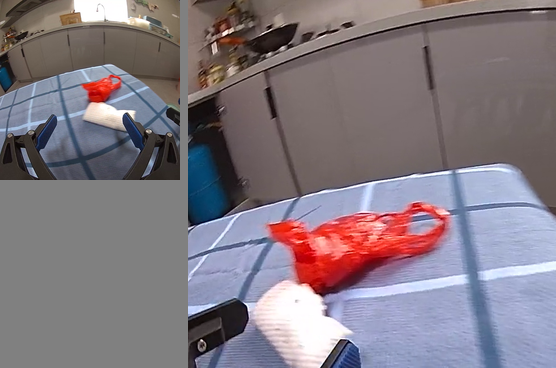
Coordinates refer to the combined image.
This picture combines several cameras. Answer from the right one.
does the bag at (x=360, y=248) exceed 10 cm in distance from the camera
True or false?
True.
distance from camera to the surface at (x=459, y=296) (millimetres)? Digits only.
225
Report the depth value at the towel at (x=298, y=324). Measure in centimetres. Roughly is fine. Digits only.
21
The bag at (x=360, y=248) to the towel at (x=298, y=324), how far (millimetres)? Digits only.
85
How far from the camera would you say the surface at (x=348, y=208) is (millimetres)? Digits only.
401
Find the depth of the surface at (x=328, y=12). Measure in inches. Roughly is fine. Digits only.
74
